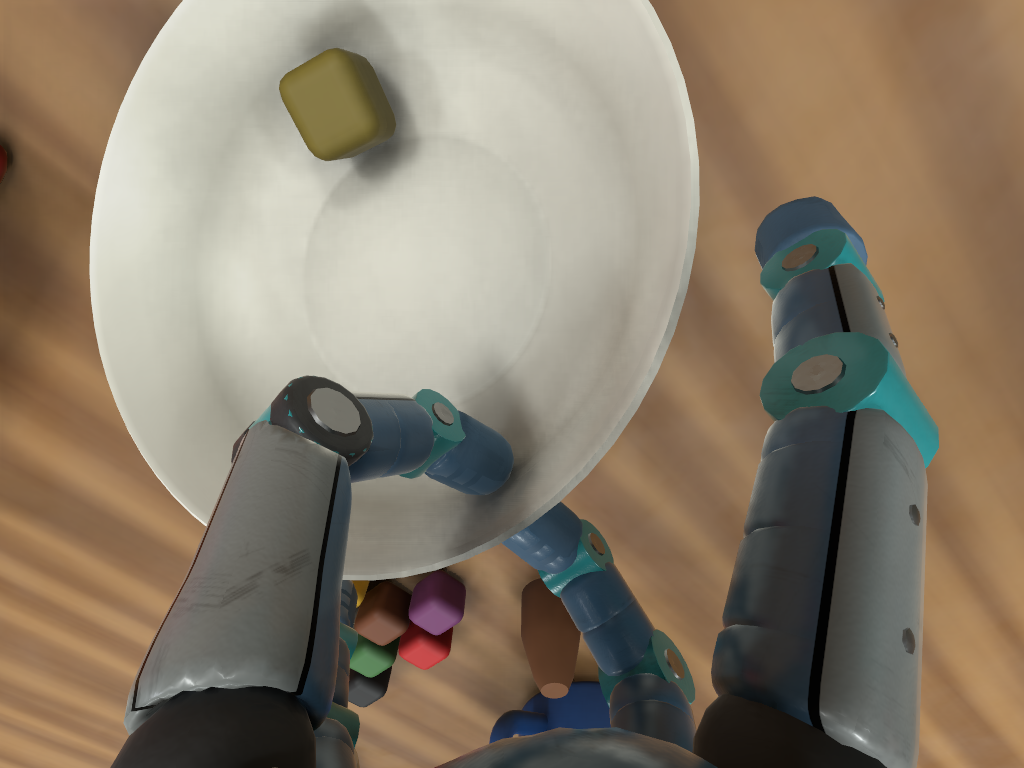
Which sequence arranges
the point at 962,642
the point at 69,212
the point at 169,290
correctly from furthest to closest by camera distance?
1. the point at 962,642
2. the point at 69,212
3. the point at 169,290

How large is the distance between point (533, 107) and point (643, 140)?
0.041 metres

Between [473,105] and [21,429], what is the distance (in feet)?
0.759

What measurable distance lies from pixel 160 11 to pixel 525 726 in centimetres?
33.3

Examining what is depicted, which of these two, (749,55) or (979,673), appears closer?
(749,55)

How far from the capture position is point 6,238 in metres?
0.164

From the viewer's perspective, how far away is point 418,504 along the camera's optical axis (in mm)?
119

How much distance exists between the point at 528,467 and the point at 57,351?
199 mm

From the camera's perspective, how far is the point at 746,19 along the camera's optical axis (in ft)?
0.438

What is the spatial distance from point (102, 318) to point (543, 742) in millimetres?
148

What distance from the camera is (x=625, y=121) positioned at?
0.333 ft

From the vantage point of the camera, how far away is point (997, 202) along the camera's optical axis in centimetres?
15.6

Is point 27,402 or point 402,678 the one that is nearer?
point 27,402

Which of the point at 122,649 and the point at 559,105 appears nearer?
the point at 559,105

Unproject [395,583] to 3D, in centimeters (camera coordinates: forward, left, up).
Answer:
(24.7, 6.0, -10.3)

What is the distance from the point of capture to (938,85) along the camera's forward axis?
0.461ft

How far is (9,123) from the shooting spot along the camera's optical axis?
147mm

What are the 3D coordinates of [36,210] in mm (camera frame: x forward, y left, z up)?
(160, 159, 58)

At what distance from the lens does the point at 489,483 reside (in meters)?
0.104

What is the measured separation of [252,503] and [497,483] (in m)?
0.058

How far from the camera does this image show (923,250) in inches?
6.43

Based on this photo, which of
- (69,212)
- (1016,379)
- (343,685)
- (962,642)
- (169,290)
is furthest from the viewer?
(962,642)

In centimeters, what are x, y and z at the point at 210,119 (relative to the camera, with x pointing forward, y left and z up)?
(13.4, 8.5, 7.4)
